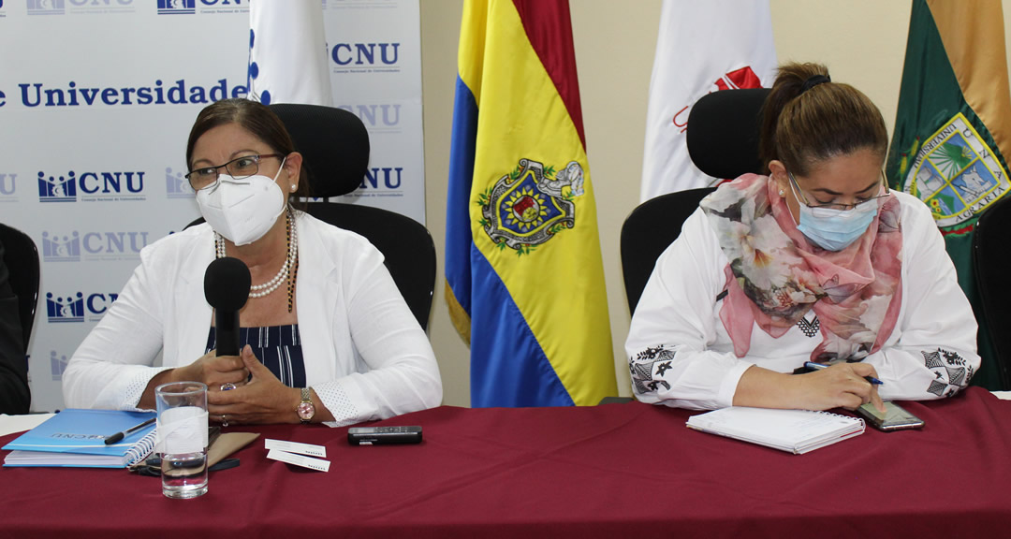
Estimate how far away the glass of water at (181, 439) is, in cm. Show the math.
Edge pixels: (181, 381), (181, 498)
Real size across the line of sight ≈ 17.3 cm
Size in the image = 498 - 381 = 117 px
Focal length ≈ 800 px
Distance = focal length × real size / size in the image = 800 × 17.3 / 117 = 118.3 cm
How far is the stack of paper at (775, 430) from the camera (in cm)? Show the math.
Edge pixels: (685, 422), (863, 432)
Real size across the line of sight ≈ 31.2 cm
Size in the image = √((863 - 685)² + (432 - 422)²) = 178 px
Distance = focal length × real size / size in the image = 800 × 31.2 / 178 = 140.2 cm
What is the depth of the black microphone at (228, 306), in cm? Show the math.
Edge pixels: (227, 256), (227, 356)
Real size across the line of sight ≈ 17.1 cm
Size in the image = 356 - 256 = 100 px
Distance = focal length × real size / size in the image = 800 × 17.1 / 100 = 136.8 cm
